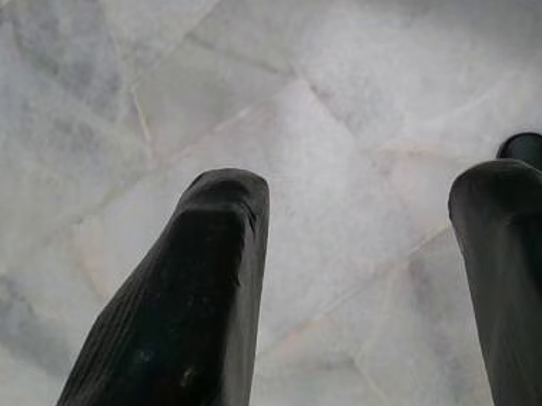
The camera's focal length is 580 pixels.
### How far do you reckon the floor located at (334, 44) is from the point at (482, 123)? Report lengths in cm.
The floor located at (334, 44) and the point at (482, 123) are 18.8 cm apart.

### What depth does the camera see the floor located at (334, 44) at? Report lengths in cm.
From the viewpoint of this photo, the floor located at (334, 44) is 64.4 cm away.

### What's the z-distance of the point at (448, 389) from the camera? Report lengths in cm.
Measured from the camera, the point at (448, 389) is 63.9 cm away.

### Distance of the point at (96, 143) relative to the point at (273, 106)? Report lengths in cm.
The point at (96, 143) lies at a distance from the point at (273, 106) of about 23.9 cm.

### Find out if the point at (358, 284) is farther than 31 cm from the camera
Yes

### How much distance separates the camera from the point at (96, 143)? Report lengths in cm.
In this image, the depth of the point at (96, 143) is roughly 75.0 cm.

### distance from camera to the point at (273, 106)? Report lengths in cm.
In camera coordinates, the point at (273, 106) has a depth of 67.3 cm.

